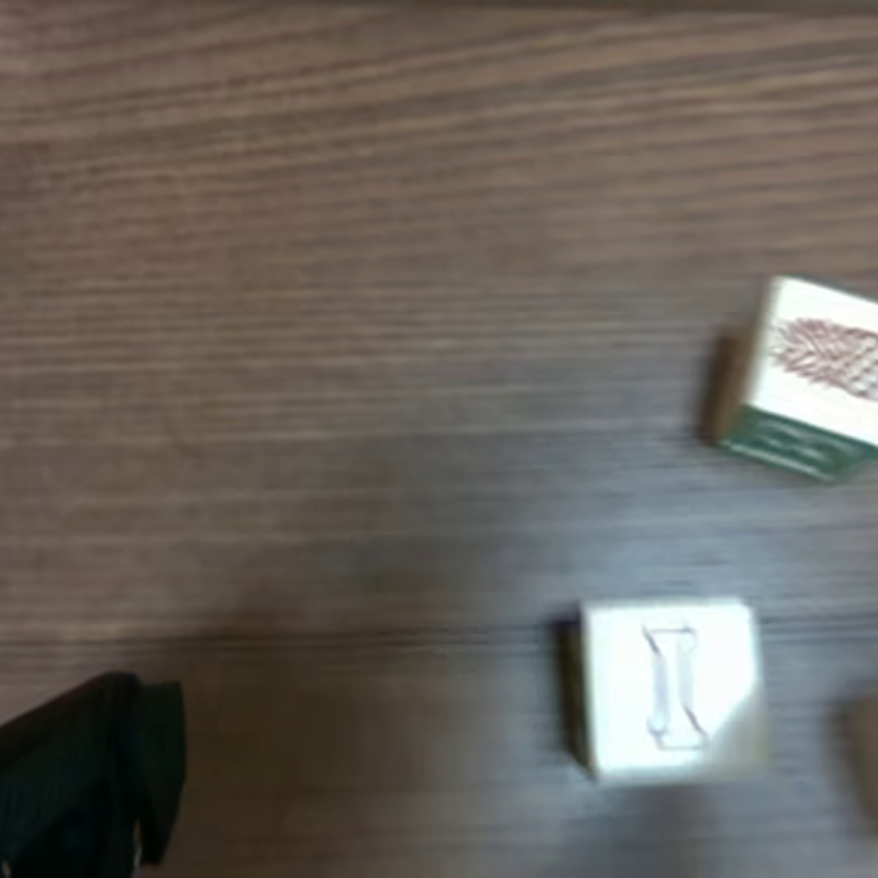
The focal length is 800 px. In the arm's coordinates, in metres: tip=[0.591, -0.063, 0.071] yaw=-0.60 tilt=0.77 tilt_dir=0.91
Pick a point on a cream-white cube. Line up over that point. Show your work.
Cream-white cube: pixel (671, 654)
Going straight down, the gripper lands at: (510, 711)
Error right in the image ≈ 0.028 m
Error up in the image ≈ 0.009 m
Image right, in the arm's axes = (cos(yaw), sin(yaw)) = (cos(-0.60), sin(-0.60)) = (0.825, -0.565)
Image up, in the arm's axes = (-sin(yaw), cos(yaw)) = (0.565, 0.825)
Move = error right × image right + error up × image up = 0.028 × (0.825, -0.565) + 0.009 × (0.565, 0.825) = (0.028, -0.008) m
New position = tip + move = (0.591, -0.063) + (0.028, -0.008) = (0.619, -0.071) m
Distance to move = √(0.028² + (-0.008)²) = 0.029 m
Lined up to begin with (within 0.02 m)? 0.029 ≥ 0.02, so no
